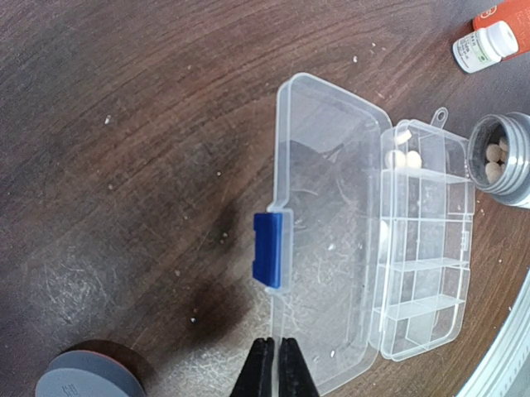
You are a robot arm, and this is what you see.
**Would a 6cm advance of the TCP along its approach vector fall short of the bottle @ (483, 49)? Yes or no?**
yes

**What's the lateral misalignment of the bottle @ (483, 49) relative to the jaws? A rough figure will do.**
Just about 15cm right.

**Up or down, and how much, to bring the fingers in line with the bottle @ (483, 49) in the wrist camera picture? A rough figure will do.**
Shift 13cm up to line up.

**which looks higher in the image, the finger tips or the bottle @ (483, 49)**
The bottle @ (483, 49) is higher in the image.

